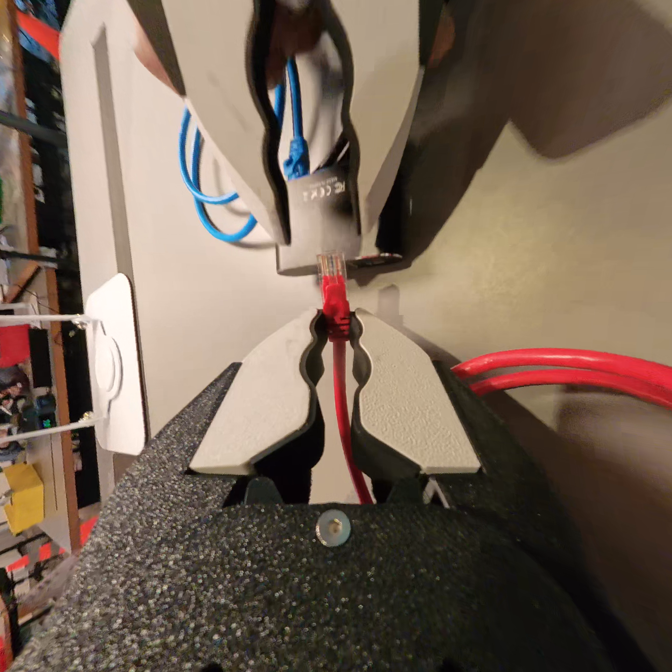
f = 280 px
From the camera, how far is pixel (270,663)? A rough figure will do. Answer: 4 cm.
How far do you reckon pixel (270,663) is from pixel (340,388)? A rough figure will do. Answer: 10 cm.
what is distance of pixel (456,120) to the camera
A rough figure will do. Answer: 14 cm.
